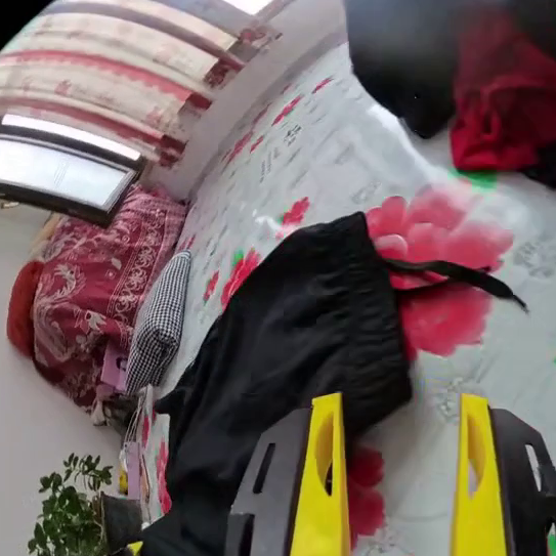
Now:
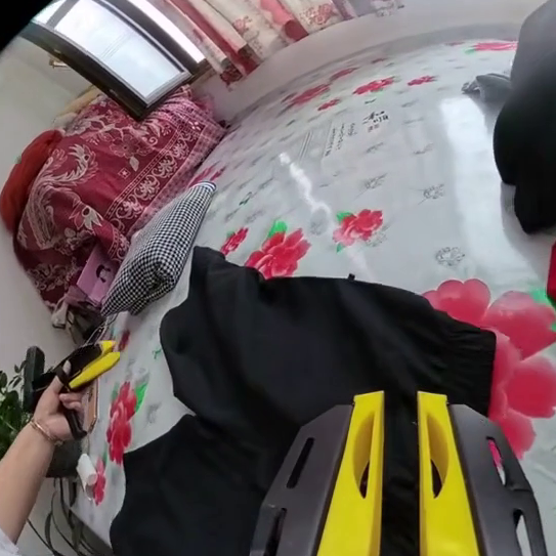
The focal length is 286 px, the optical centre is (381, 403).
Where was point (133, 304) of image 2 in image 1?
[151, 375]
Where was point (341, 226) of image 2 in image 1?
[280, 225]
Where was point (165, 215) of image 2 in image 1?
[153, 292]
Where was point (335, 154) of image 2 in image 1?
[267, 177]
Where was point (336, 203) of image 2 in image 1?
[274, 211]
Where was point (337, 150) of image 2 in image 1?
[268, 173]
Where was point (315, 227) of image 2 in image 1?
[263, 238]
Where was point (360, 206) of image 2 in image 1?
[292, 202]
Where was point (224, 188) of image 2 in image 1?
[198, 251]
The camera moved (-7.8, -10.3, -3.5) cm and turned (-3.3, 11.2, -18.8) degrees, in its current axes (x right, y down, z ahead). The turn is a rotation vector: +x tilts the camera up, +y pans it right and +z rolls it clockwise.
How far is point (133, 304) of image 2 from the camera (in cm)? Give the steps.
Match in image 1: (151, 375)
Lens distortion: too large to triangulate
Estimated depth ≈ 63.7 cm
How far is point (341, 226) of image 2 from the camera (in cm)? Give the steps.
Match in image 1: (280, 225)
Lens distortion: too large to triangulate
Estimated depth ≈ 42.9 cm
